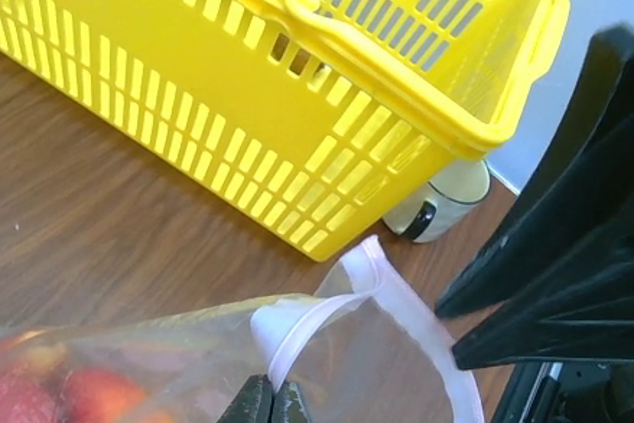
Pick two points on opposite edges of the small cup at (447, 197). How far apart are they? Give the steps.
Real size: about 11.1 cm
Endpoints: (400, 235), (486, 166)
Size in the image = sqrt((486 - 400)^2 + (235 - 166)^2) = 110 px
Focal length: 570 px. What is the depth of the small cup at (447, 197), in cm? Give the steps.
Depth = focal length * real size / size in the image = 570 * 11.1 / 110 = 57.5 cm
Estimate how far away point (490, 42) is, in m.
0.510
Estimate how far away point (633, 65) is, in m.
0.170
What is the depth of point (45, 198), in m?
0.464
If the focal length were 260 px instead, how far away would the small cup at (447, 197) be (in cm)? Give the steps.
Depth = focal length * real size / size in the image = 260 * 11.1 / 110 = 26.2 cm
